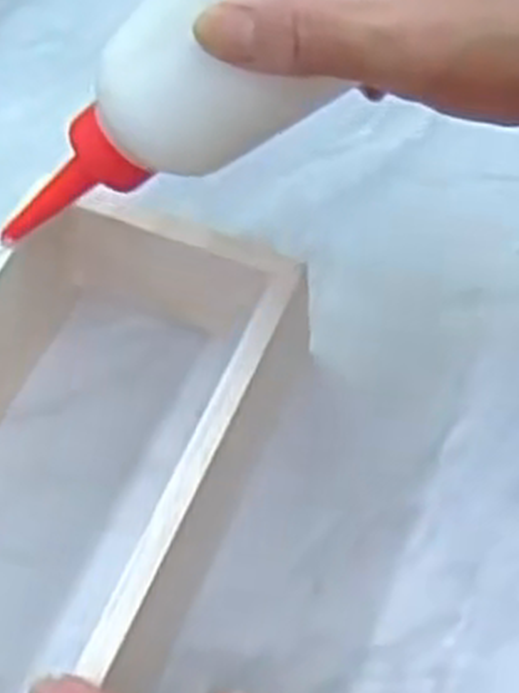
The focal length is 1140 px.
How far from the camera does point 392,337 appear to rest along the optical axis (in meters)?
0.425

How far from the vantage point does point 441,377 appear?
414 millimetres

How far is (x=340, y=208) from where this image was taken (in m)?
0.455

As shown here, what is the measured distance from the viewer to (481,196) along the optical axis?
1.481 ft

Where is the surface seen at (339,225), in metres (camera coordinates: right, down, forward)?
(0.032, -0.049, 0.451)

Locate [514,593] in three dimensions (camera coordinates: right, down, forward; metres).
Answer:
(0.084, 0.081, 0.376)

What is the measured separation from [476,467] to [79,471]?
5.43 inches

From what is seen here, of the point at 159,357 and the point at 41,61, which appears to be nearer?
the point at 159,357

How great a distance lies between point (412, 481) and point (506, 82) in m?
0.155

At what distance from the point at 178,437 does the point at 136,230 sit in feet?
0.246

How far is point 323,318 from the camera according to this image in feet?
1.405

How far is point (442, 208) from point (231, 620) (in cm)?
17.9

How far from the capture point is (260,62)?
12.17 inches

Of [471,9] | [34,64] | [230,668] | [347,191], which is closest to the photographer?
[471,9]

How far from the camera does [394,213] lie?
44.9cm

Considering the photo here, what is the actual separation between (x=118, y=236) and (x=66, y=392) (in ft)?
0.201

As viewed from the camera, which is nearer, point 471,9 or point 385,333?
point 471,9

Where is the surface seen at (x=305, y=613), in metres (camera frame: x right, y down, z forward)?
(0.016, 0.086, 0.378)

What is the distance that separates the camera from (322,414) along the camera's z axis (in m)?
0.410

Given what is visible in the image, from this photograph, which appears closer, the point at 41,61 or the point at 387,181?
the point at 387,181

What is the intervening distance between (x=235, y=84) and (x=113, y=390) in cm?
13.9

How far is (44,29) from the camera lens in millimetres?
519

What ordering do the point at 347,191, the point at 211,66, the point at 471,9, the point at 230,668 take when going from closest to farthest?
the point at 471,9 → the point at 211,66 → the point at 230,668 → the point at 347,191
